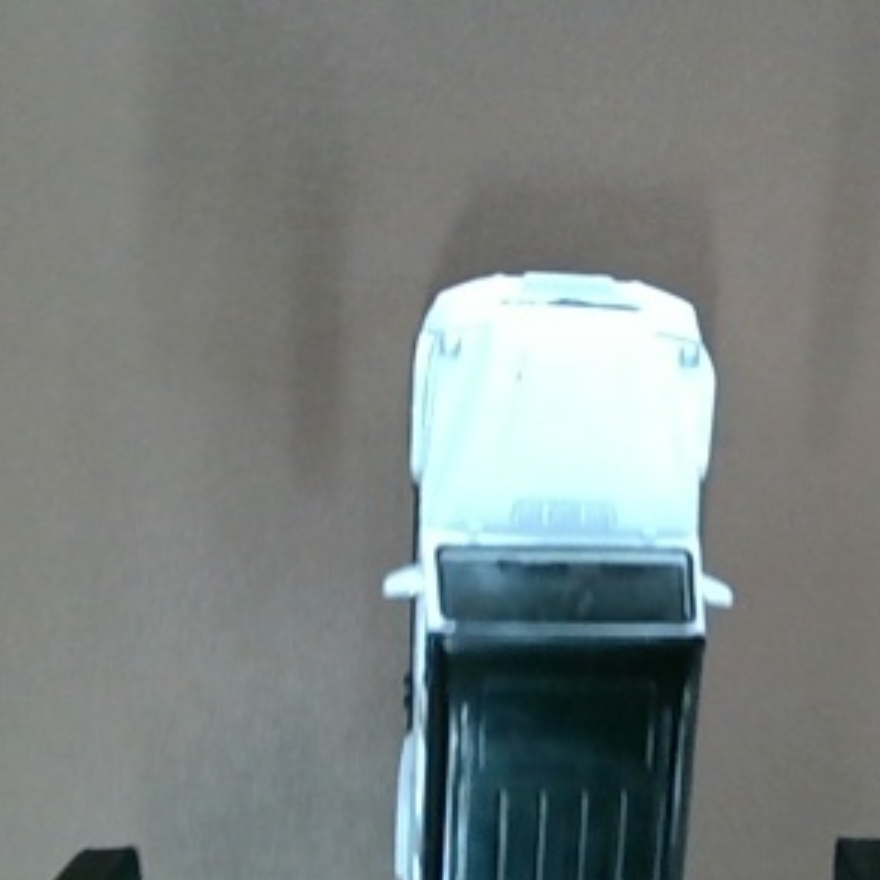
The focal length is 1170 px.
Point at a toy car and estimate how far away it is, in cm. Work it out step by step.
Location: (556, 589)
Edges: (413, 652), (702, 643)
Size in pixels = √((702 − 413)² + (652 − 643)²) = 289 px
Real size ≈ 4.3 cm
Depth = focal length × real size / size in pixels = 1170 × 4.3 / 289 = 17.4 cm
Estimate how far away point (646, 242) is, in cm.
21.3
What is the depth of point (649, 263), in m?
0.214
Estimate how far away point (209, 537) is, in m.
0.218
